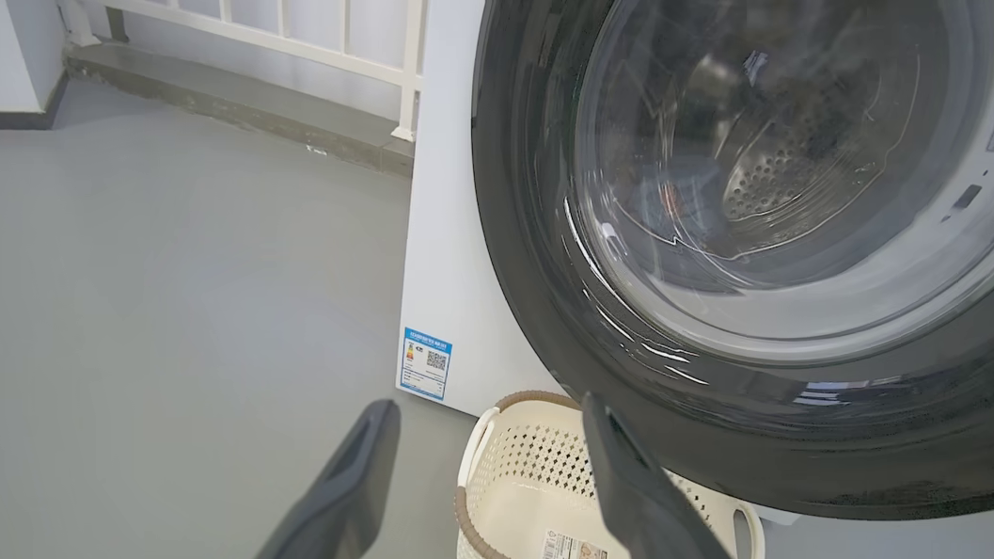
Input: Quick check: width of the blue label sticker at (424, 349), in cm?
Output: It measures about 6.4 cm.
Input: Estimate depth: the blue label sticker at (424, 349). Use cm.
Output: About 58.6 cm.
